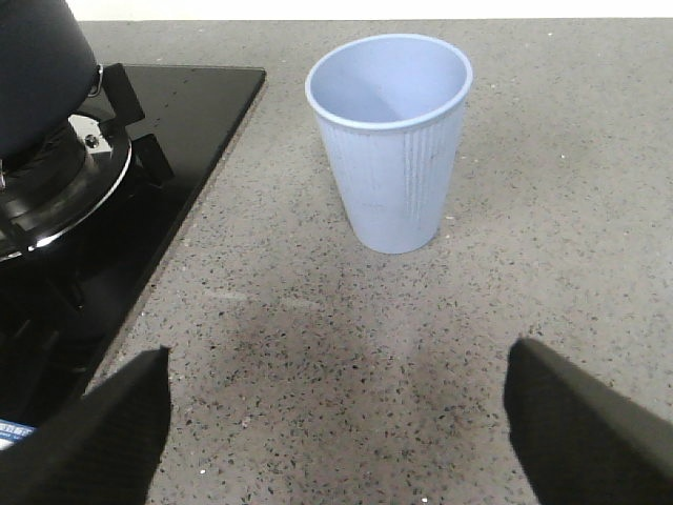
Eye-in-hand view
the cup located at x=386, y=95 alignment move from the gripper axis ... 1.2 inches to the right, 1.8 inches up.
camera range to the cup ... 11.8 inches.
